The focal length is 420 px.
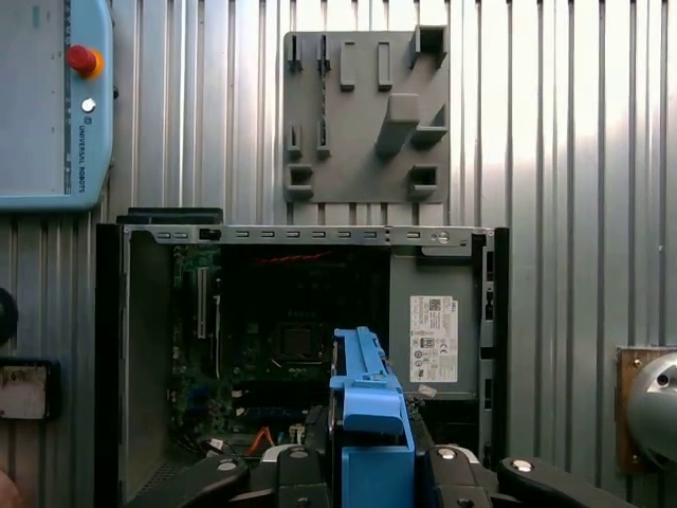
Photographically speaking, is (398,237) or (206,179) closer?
(398,237)

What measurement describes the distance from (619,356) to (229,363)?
1.605ft

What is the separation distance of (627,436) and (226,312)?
52.0 cm

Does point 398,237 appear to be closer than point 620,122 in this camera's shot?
Yes

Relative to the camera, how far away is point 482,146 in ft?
1.746

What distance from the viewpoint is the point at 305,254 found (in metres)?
0.369

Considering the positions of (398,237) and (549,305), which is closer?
(398,237)

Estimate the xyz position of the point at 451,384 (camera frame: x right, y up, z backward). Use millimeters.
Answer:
(101, -113, -373)

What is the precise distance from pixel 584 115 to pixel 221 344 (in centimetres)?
52.7

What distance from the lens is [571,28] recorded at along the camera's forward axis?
533 millimetres

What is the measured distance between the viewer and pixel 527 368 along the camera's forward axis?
529 mm

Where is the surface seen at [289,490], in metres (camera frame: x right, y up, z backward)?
(-0.011, -0.052, -0.092)

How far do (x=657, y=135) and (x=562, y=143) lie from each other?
0.124 metres

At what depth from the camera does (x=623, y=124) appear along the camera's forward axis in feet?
1.745

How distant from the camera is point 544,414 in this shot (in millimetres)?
529

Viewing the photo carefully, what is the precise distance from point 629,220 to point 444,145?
0.844 feet

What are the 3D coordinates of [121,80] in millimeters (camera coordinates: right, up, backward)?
(-280, 229, -534)

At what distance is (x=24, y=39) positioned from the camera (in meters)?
0.500

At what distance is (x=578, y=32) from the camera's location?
1.749 ft

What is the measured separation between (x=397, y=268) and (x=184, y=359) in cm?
30.1

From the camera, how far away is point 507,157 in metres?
0.532
